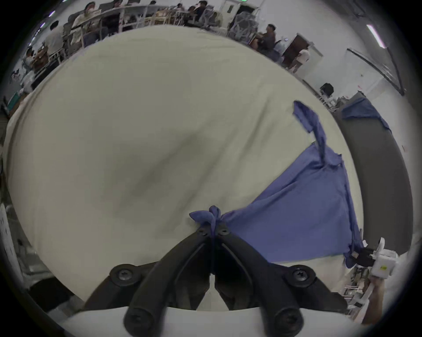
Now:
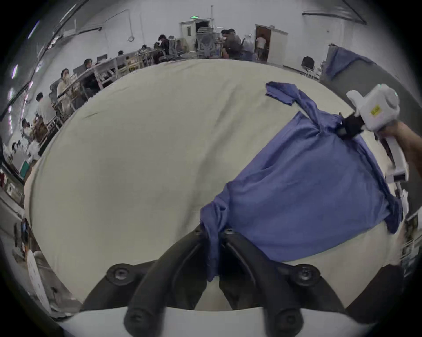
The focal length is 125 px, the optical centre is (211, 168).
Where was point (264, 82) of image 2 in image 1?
[292, 98]
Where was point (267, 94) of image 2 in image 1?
[294, 113]
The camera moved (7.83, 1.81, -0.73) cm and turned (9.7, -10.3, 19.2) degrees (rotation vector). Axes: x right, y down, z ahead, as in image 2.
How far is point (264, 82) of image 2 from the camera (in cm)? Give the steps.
Match in image 1: (292, 98)
Lens distortion: too large to triangulate
Depth by eye ~ 38.7 cm
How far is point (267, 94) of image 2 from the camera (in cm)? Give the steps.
Match in image 1: (294, 113)
Lens distortion: too large to triangulate
Depth by eye ~ 30.5 cm
